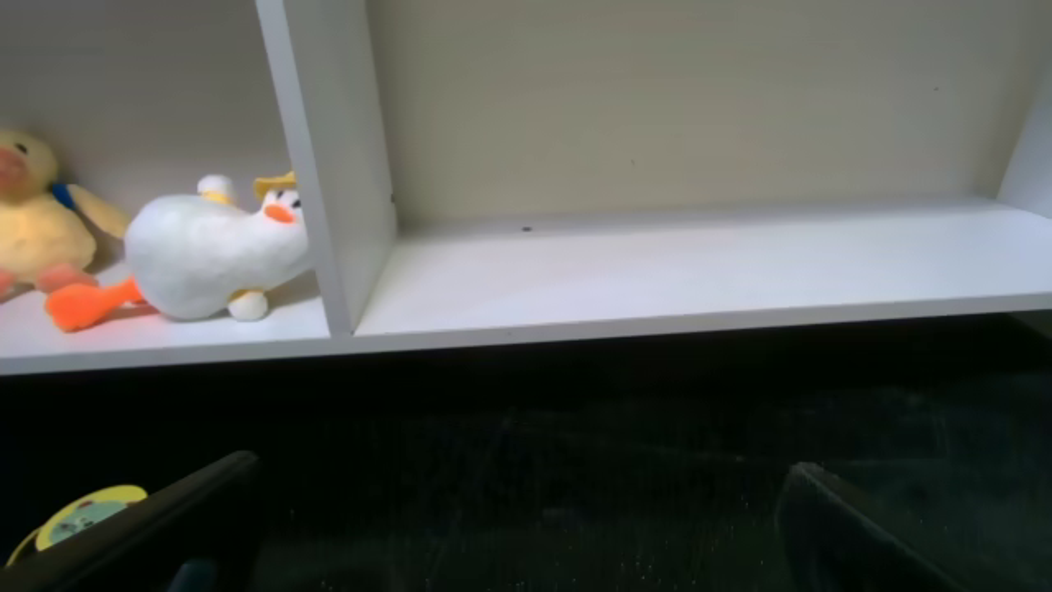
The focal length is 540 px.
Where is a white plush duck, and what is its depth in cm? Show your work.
Pixel: (206, 255)
Endpoints: (172, 196), (179, 317)
Size in pixels = sqrt((179 - 172)^2 + (317 - 196)^2) = 121 px
True size: about 7.5 cm
Distance from the camera = focal length * true size / size in pixels = 540 * 7.5 / 121 = 33.5 cm
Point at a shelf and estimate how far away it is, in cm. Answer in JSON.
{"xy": [691, 272], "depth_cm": 37.3}
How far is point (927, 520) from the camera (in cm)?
28.8
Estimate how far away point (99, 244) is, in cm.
43.0
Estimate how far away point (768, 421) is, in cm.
36.4
